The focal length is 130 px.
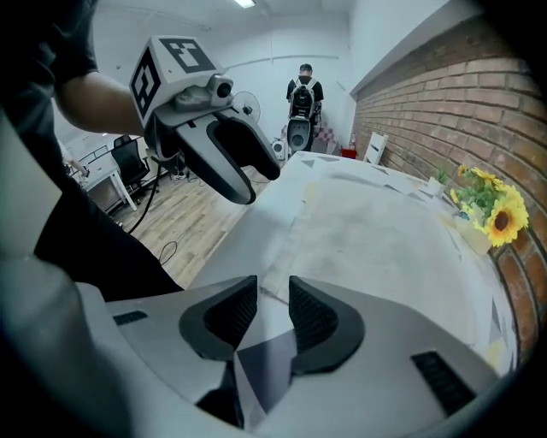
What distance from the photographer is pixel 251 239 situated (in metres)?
0.156

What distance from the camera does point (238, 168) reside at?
0.113 m

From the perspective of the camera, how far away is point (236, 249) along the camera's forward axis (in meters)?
0.145

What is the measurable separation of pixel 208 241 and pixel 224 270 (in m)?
1.122

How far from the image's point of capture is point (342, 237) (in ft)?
0.505

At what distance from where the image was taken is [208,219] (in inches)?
51.32

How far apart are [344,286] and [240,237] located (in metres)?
0.129

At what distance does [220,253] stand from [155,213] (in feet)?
6.607

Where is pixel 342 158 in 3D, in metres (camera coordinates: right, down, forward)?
(0.251, -0.216, 0.430)

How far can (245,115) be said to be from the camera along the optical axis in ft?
0.472

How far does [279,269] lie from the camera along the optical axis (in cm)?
12.6

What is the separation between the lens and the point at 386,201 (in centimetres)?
21.9

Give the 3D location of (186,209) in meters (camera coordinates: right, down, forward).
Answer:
(-1.113, -0.091, 1.440)

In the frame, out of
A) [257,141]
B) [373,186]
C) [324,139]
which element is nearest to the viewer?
[257,141]

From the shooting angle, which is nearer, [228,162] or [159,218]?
[228,162]

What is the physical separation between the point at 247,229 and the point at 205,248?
41.85 inches

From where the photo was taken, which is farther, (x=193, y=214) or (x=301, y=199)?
(x=193, y=214)

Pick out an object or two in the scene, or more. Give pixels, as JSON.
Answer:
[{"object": "person", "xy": [317, 89]}]
